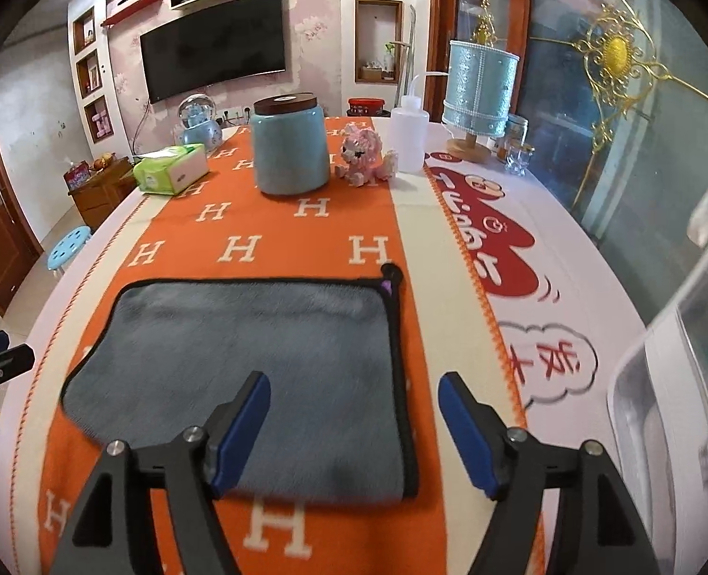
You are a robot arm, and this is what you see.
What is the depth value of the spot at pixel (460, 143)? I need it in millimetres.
The spot at pixel (460, 143) sits about 533 millimetres away.

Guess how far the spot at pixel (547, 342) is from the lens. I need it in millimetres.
230 millimetres or so.

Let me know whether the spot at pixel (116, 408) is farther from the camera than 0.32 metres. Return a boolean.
false

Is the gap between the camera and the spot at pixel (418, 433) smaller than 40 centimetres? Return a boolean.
true

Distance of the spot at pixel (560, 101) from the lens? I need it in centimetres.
39.3 centimetres.

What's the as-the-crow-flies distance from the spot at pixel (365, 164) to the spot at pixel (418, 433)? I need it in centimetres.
About 35.9 centimetres, straight-line.

